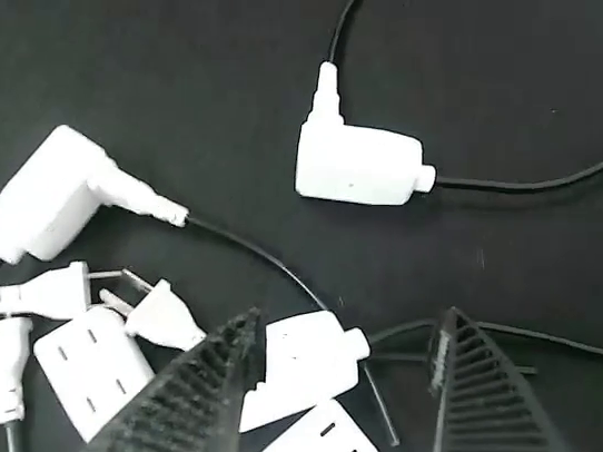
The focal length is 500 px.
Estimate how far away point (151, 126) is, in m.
0.234
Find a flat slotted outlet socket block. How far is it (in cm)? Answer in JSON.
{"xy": [90, 369], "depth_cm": 19.0}
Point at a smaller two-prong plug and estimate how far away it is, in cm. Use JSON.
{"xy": [164, 315], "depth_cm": 20.2}
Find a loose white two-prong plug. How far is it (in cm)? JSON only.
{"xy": [40, 294], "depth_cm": 19.9}
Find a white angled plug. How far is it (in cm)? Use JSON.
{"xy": [357, 167], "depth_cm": 20.3}
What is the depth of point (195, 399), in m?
0.099
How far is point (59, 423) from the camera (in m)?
0.200
